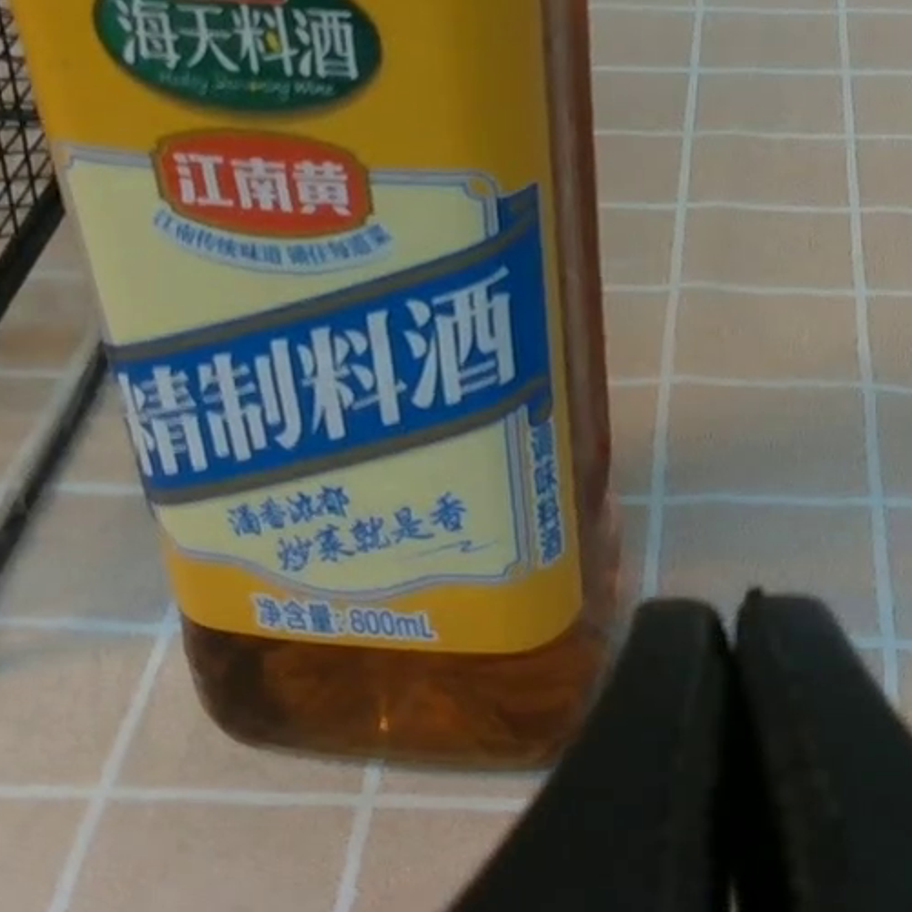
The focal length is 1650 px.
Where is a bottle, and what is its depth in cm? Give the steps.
Pixel: (297, 208)
Edges: (65, 195), (593, 170)
Size in pixels = √((593 − 65)² + (195 − 170)²) = 529 px
Real size ≈ 7.6 cm
Distance = focal length × real size / size in pixels = 1650 × 7.6 / 529 = 23.7 cm
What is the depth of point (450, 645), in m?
0.284
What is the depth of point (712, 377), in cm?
39.9
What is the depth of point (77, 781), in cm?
30.9
